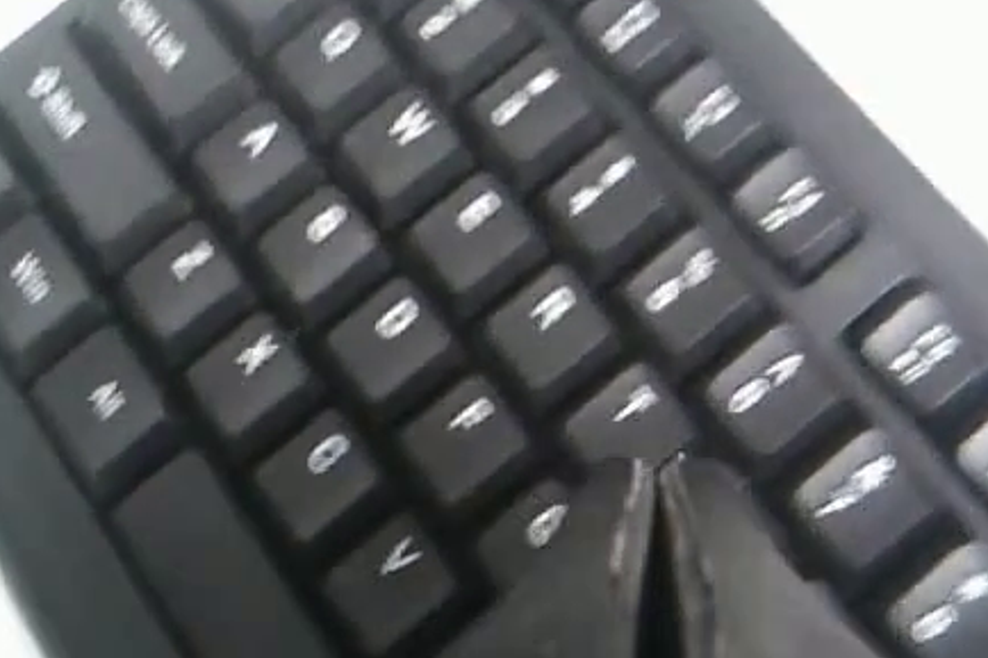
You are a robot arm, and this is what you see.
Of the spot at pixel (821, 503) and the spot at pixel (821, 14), the spot at pixel (821, 14) is lower.
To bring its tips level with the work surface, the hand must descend 5 centimetres.
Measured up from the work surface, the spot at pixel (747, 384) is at 2 centimetres.
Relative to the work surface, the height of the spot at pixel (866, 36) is 0 centimetres.
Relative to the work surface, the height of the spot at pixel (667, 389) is 2 centimetres.
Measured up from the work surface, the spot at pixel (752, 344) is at 2 centimetres.
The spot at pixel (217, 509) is 2 centimetres above the work surface.
